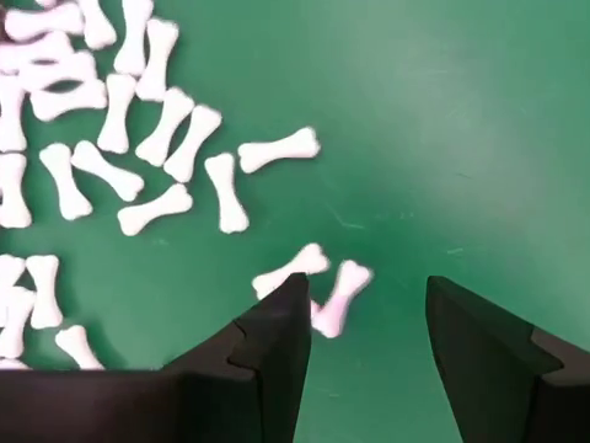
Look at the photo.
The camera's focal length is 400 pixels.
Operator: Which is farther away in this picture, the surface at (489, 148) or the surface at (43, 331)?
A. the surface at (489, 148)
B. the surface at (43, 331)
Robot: B
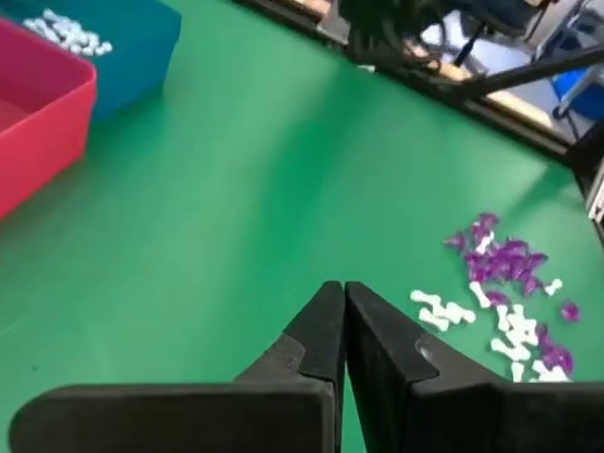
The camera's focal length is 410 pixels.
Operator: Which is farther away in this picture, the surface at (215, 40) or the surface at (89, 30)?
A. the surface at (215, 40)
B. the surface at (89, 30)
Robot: A
